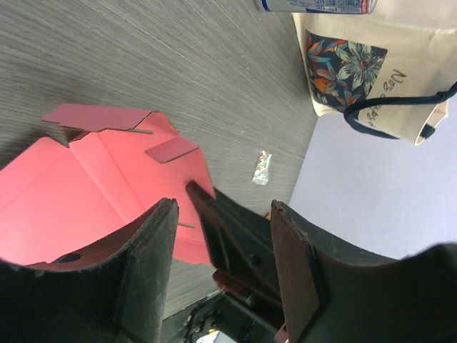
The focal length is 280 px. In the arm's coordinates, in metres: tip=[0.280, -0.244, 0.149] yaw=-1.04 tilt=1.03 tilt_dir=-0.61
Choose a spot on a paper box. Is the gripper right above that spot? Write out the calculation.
Paper box: pixel (66, 196)
Going straight down, the gripper lands at: (75, 149)
Gap right in the picture ~ -0.016 m
Gap up in the picture ~ -0.035 m
Picture right, in the arm's axes = (cos(yaw), sin(yaw)) = (cos(-1.04), sin(-1.04)) = (0.506, -0.862)
Picture up, in the arm's axes = (-sin(yaw), cos(yaw)) = (0.862, 0.506)
Move = gap right * picture right + gap up * picture up = -0.016 * (0.506, -0.862) + (-0.035) * (0.862, 0.506) = (-0.038, -0.004) m
Target = tip + move = (0.280, -0.244) + (-0.038, -0.004) = (0.242, -0.248) m
Distance to move = sqrt((-0.038)**2 + (-0.004)**2) = 0.038 m
Lined up (within 0.02 m)? 0.038 >= 0.02, so no
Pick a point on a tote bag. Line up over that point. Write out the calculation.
Tote bag: pixel (381, 68)
Going straight down, the gripper lands at: (75, 149)
Gap right in the picture ~ 0.411 m
Gap up in the picture ~ 0.022 m
Picture right, in the arm's axes = (cos(yaw), sin(yaw)) = (cos(-1.04), sin(-1.04)) = (0.506, -0.862)
Picture up, in the arm's axes = (-sin(yaw), cos(yaw)) = (0.862, 0.506)
Move = gap right * picture right + gap up * picture up = 0.411 * (0.506, -0.862) + 0.022 * (0.862, 0.506) = (0.227, -0.343) m
Target = tip + move = (0.280, -0.244) + (0.227, -0.343) = (0.507, -0.587) m
Distance to move = sqrt(0.227**2 + (-0.343)**2) = 0.411 m
Lined up before the move (within 0.02 m)? 0.411 >= 0.02, so no
